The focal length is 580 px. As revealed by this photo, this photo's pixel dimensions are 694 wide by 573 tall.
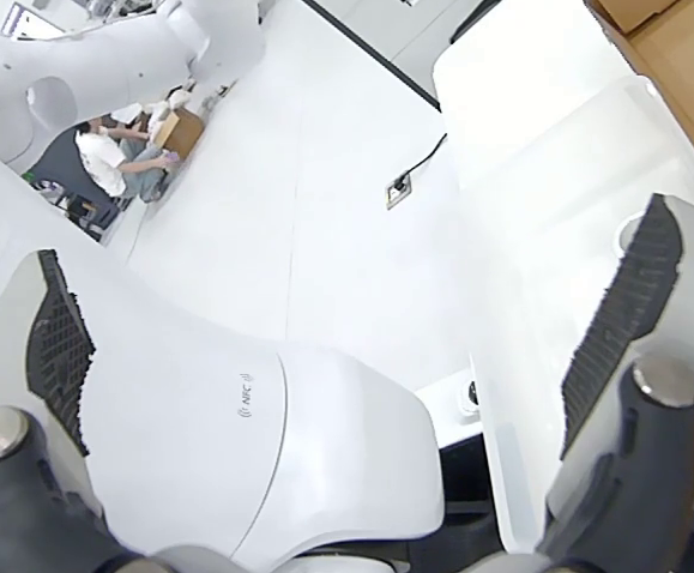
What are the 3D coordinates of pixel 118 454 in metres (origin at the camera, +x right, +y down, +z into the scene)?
(-0.160, 0.115, 0.410)

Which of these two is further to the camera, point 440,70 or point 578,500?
point 440,70

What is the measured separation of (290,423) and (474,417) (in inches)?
21.55

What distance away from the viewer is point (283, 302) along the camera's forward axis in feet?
8.58

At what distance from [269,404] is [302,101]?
3.17 meters

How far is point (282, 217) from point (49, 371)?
291.0 cm

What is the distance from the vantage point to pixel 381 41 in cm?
103.3

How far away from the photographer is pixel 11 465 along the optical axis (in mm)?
74

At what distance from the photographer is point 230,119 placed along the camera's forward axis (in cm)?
422.9

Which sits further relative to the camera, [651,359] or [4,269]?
[4,269]

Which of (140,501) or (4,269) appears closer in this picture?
(4,269)

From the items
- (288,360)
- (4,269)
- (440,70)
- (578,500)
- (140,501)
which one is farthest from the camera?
(440,70)

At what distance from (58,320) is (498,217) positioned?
0.48 metres

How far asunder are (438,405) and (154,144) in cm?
361.6

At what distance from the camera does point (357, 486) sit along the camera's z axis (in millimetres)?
502

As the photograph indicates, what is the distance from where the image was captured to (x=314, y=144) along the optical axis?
2996mm

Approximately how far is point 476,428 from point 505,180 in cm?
56.9

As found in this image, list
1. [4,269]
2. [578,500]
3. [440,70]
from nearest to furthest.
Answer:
[578,500]
[4,269]
[440,70]

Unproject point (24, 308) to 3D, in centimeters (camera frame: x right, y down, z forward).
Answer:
(-5.4, 0.4, 9.7)

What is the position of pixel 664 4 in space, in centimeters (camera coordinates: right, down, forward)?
(30.4, -27.1, 51.6)

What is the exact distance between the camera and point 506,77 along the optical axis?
2.347 ft

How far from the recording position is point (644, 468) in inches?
2.86

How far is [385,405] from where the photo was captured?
0.57 metres
